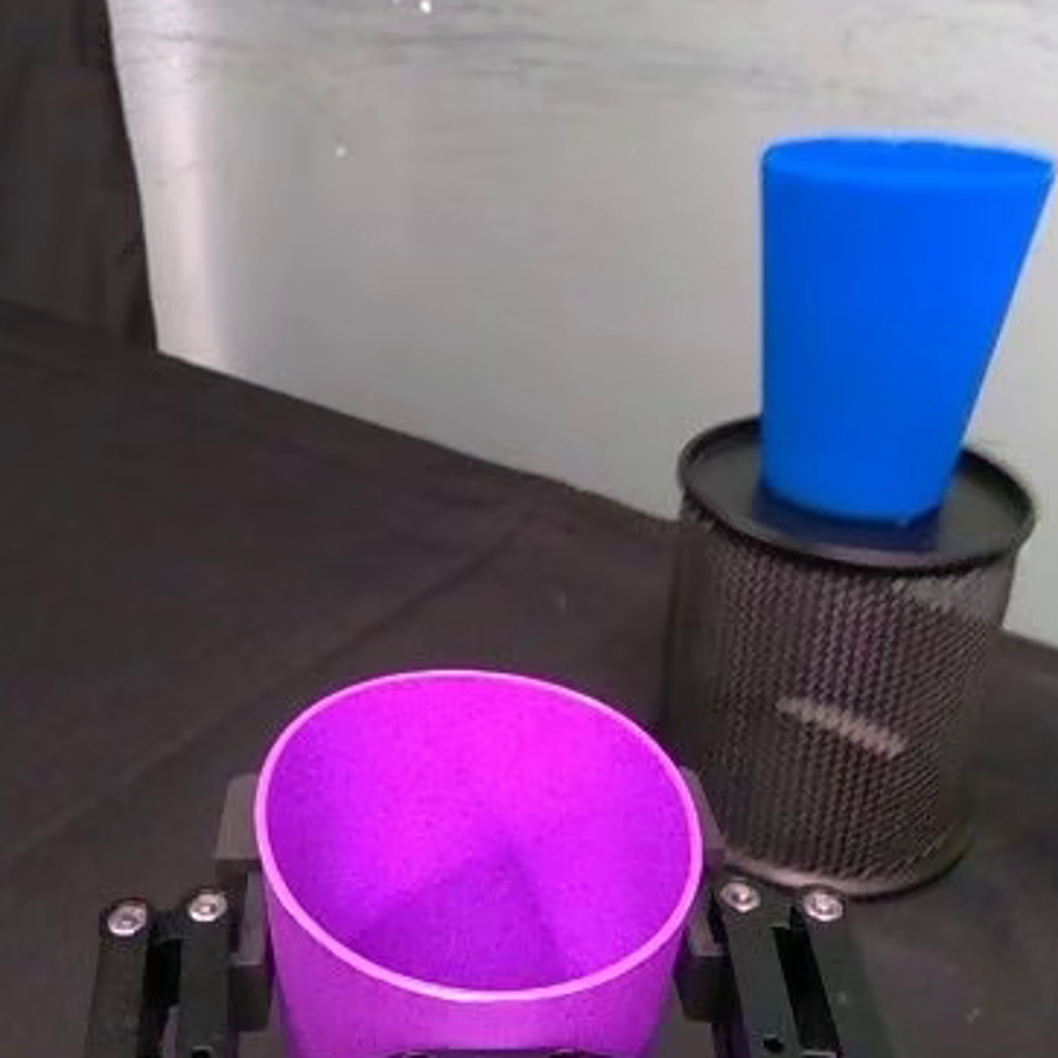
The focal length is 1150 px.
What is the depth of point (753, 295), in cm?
73.3
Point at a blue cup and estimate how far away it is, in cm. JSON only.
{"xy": [893, 237], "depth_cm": 24.0}
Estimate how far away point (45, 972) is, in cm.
26.6
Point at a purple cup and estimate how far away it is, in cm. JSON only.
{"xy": [479, 840], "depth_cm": 16.5}
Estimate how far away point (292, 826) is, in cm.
15.3
